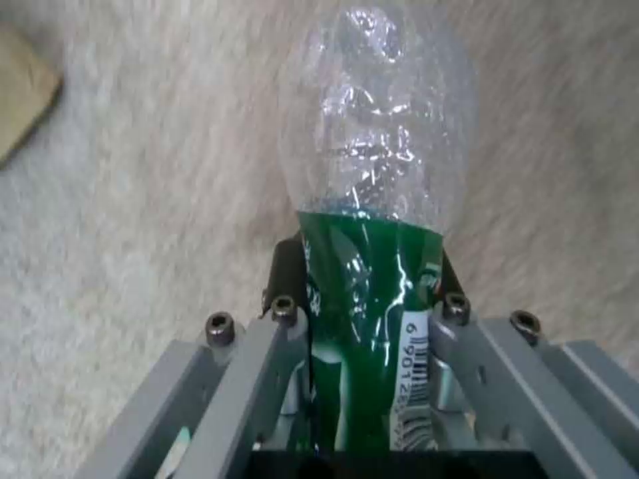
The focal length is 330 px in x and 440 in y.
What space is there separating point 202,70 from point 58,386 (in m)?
0.131

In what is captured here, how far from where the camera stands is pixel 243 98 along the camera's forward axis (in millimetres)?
148

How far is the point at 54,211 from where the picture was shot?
0.151m

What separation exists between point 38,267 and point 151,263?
0.053 m

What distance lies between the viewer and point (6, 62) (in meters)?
0.133

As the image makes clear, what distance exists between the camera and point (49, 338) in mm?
153

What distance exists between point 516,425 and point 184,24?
0.543 ft

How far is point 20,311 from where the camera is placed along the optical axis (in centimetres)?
15.2

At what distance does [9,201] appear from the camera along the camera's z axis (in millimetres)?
150

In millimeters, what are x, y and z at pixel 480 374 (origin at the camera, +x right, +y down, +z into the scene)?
(38, 24, 78)

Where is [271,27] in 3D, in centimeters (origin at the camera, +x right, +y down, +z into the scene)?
(-2.3, -7.3, 14.7)

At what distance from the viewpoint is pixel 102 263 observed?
0.151 meters

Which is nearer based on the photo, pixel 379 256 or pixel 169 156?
pixel 379 256

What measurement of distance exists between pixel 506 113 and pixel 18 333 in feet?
0.785

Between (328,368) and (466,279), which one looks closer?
(328,368)

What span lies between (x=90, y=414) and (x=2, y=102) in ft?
0.357

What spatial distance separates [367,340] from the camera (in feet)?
0.290

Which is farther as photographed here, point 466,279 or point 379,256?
point 466,279

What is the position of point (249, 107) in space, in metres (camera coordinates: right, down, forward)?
(-0.033, -0.046, 0.148)

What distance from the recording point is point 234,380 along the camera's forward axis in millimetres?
68

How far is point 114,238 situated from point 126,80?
2.17 inches
